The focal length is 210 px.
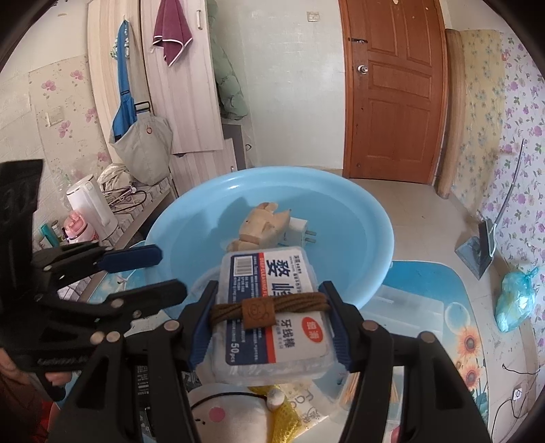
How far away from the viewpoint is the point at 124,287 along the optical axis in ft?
0.848

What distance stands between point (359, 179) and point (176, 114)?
1.381 meters

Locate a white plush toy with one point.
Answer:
(224, 415)

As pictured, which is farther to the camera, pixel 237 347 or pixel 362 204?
pixel 362 204

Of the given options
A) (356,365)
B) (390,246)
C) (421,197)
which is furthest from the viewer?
(421,197)

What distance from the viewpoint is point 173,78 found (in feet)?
2.020

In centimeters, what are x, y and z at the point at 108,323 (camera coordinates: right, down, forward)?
(-8.2, 4.7, 7.4)

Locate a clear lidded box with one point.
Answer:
(408, 306)

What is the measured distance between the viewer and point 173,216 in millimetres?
231

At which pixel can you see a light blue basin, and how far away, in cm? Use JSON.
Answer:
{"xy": [374, 218], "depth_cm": 19.2}

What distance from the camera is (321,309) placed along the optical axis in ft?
0.296

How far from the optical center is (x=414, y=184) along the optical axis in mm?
1451

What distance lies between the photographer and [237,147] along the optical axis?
1186 millimetres

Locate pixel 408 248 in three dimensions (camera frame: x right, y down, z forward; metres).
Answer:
(0.748, 0.101, 0.953)

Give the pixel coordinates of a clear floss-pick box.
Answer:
(295, 337)

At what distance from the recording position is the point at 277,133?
4.636 feet

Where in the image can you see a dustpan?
(477,252)

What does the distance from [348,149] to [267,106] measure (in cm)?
67.2

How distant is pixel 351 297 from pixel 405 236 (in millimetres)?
1162

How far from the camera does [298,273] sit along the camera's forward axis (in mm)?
111

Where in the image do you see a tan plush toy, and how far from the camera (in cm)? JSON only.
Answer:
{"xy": [262, 224], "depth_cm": 23.2}

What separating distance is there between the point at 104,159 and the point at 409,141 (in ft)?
6.733

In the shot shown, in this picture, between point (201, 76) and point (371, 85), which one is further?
point (371, 85)
